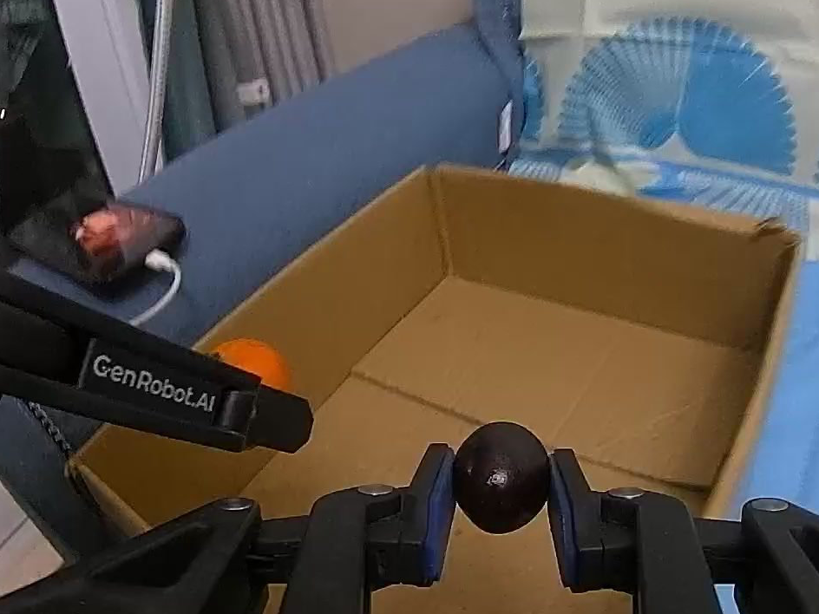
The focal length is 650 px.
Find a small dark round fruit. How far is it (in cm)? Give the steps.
Position in the image: (501, 486)
Endpoints: (501, 422), (501, 534)
Apparent size = 534 - 422 = 112 px
Actual size: about 2.3 cm
Depth = focal length * actual size / apparent size = 650 * 2.3 / 112 = 13.3 cm
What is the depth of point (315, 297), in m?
0.421
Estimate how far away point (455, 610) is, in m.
0.311
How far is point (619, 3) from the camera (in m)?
0.647
